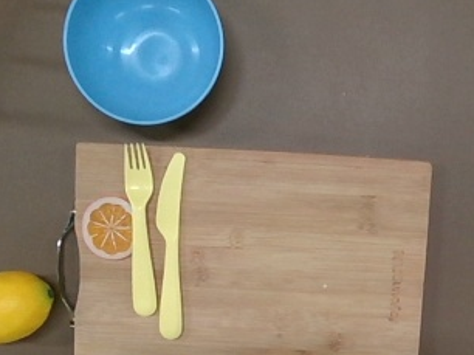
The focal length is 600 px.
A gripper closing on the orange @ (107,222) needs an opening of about five centimetres.
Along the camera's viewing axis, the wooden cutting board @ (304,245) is fifty-six centimetres out.
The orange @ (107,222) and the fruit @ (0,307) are twelve centimetres apart.
